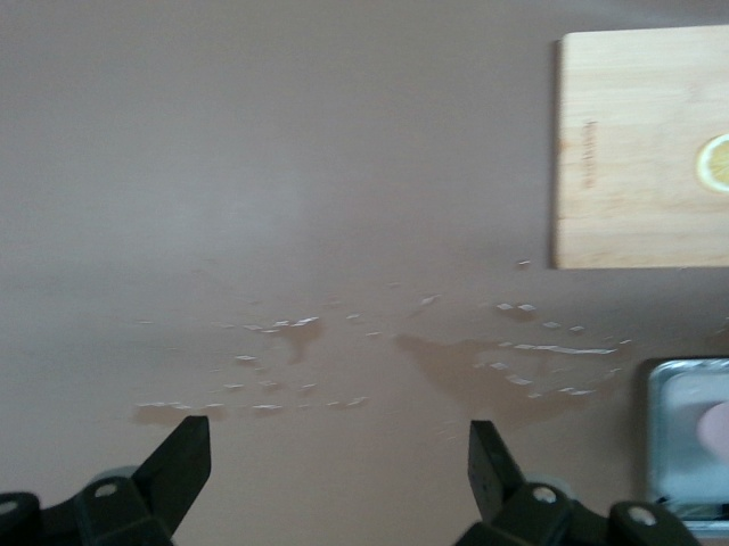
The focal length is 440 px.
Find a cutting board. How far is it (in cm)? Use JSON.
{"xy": [644, 93], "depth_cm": 44.9}
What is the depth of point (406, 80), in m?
0.469
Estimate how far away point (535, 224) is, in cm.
47.9
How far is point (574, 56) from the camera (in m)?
0.449
